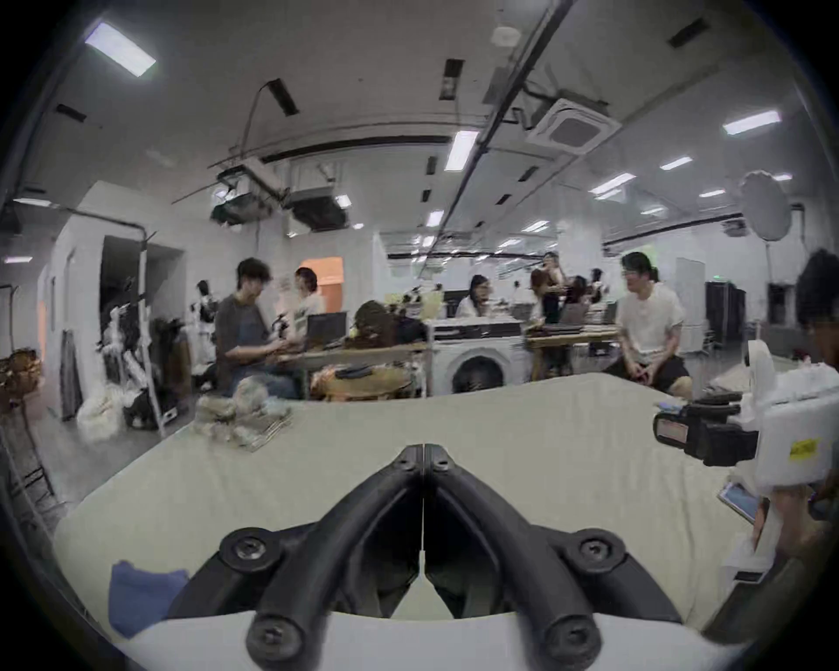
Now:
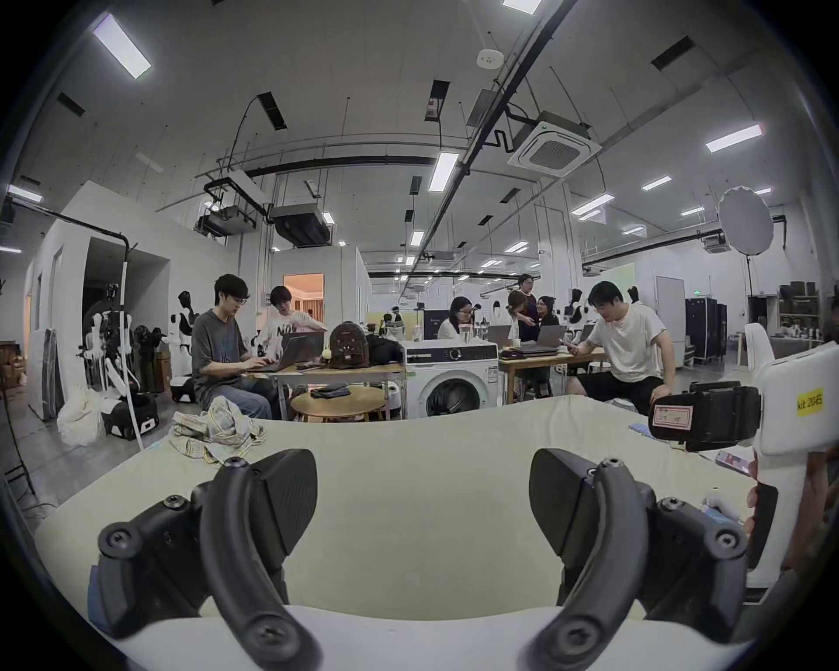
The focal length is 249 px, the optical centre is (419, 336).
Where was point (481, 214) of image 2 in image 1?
[499, 193]
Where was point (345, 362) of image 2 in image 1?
[369, 341]
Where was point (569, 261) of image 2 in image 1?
[588, 241]
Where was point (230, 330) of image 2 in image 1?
[252, 315]
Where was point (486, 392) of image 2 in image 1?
[511, 370]
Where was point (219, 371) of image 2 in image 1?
[243, 355]
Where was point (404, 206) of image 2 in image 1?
[421, 187]
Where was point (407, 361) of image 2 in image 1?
[432, 338]
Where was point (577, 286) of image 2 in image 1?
[598, 266]
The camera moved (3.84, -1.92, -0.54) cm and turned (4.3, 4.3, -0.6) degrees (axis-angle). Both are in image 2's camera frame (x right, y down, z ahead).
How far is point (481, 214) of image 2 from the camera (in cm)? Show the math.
Same point in image 1: (499, 193)
Lens distortion: too large to triangulate
Estimated depth ≈ 806.5 cm
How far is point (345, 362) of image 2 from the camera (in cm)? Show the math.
Same point in image 1: (369, 341)
Lens distortion: small
With the camera's turn undone = (369, 341) rotated by (-4.3, -4.3, 0.6) degrees = (349, 359)
Shift in x = 349 − 345 = 4 px, too small to triangulate
Estimated depth ≈ 139.0 cm
